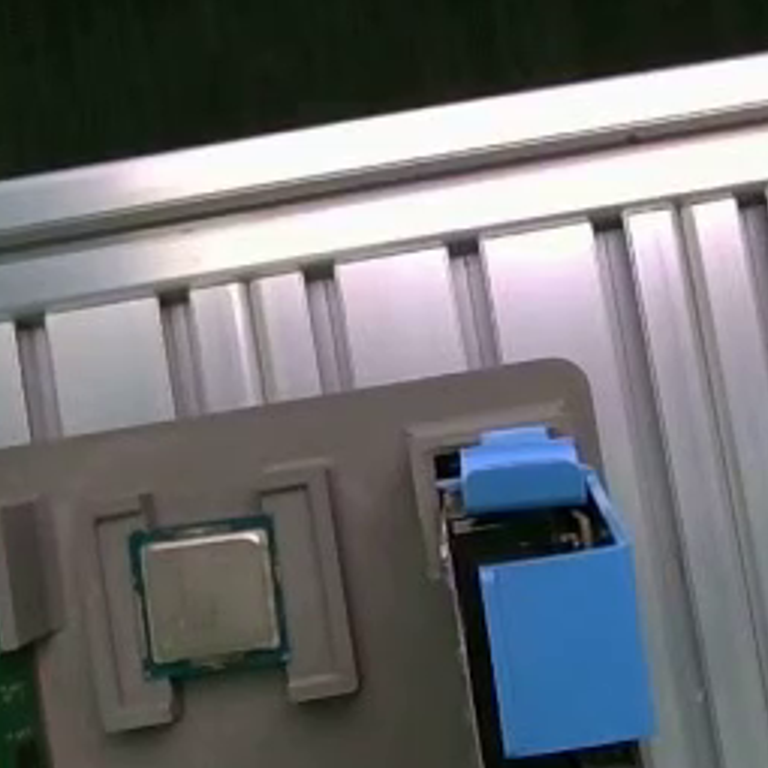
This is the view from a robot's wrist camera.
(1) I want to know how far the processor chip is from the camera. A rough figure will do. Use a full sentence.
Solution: Relative to the camera, the processor chip sits at a depth of 295 mm.
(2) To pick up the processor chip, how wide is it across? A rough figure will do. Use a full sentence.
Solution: The span of the processor chip from edge to edge is 34 mm.
